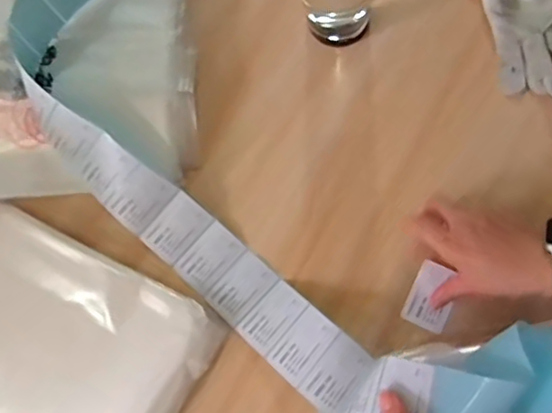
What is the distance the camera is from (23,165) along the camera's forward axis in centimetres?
58.7

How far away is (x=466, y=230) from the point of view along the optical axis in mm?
462

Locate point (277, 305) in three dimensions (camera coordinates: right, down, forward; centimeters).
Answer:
(0.5, 8.9, 53.2)

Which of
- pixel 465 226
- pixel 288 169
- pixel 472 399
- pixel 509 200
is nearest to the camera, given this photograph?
pixel 472 399

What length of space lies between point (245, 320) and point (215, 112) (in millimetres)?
202

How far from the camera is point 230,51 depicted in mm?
590

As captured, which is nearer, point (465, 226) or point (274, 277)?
point (465, 226)

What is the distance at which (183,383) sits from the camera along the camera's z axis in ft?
1.73

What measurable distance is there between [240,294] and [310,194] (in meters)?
0.11

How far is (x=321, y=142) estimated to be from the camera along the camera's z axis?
0.57 meters

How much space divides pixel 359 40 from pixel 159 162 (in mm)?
233

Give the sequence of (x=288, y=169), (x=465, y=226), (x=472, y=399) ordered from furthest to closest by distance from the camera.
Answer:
(x=288, y=169) > (x=465, y=226) > (x=472, y=399)

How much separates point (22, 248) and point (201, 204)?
0.524 feet

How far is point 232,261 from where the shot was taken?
55.7 centimetres

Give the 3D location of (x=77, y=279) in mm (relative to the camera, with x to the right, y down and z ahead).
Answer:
(-171, 64, 557)

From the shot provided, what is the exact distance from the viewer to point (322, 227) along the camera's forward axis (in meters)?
0.55

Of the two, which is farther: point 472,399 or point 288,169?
point 288,169

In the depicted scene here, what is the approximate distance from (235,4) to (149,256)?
0.27 m

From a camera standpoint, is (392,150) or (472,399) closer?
(472,399)

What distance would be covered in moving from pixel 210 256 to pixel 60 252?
132 mm

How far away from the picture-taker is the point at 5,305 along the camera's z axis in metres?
0.56

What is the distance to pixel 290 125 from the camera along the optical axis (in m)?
0.58

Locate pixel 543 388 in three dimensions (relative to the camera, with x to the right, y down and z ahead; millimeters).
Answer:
(201, 137, 409)
